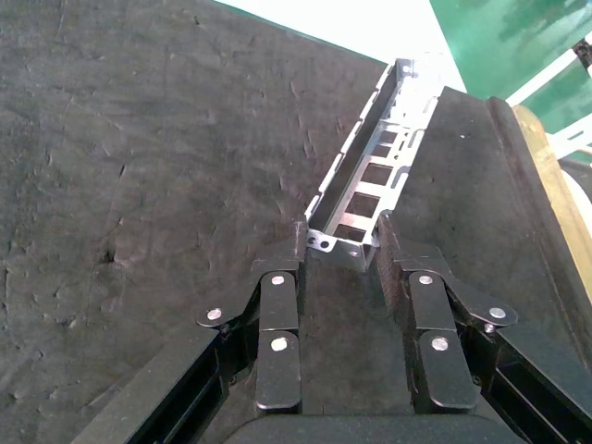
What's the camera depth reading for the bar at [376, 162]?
The bar at [376, 162] sits about 7.5 in away.
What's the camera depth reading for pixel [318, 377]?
Pixel [318, 377] sits about 6.4 in away.
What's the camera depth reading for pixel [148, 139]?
Pixel [148, 139] sits about 6.9 in away.
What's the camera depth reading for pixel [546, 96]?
Pixel [546, 96] sits about 58.9 in away.
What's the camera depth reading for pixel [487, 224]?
Pixel [487, 224] sits about 10.4 in away.
